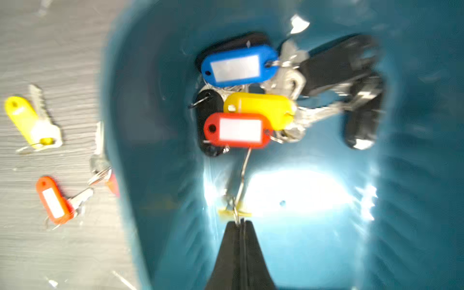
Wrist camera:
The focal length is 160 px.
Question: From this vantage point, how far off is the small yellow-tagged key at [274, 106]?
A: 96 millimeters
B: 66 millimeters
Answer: A

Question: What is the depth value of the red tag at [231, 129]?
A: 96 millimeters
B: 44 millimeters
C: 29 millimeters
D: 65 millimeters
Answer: A

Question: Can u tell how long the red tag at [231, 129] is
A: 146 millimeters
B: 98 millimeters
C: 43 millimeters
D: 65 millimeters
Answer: C

